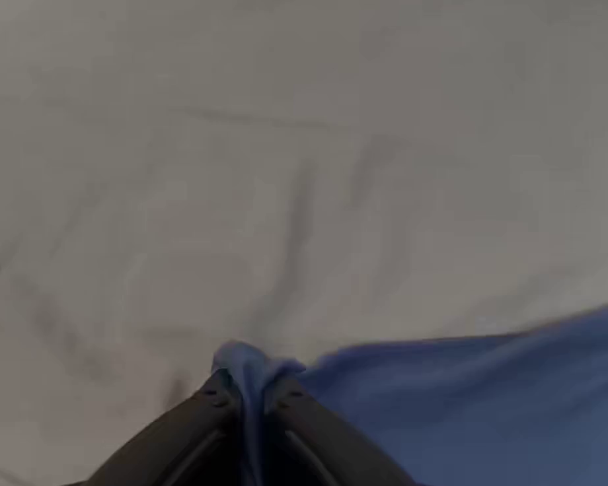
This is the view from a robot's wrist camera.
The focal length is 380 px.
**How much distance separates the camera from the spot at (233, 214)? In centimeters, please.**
About 18.0 cm.

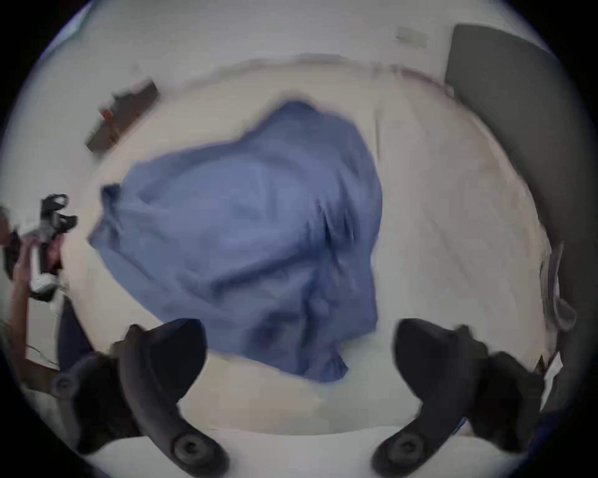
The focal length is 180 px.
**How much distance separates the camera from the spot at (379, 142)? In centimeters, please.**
About 26.5 cm.

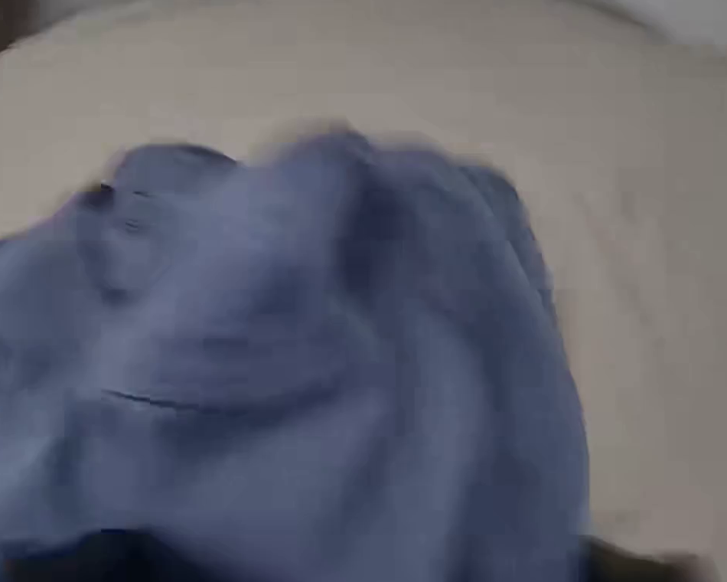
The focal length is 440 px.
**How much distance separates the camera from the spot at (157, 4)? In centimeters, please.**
About 55.9 cm.

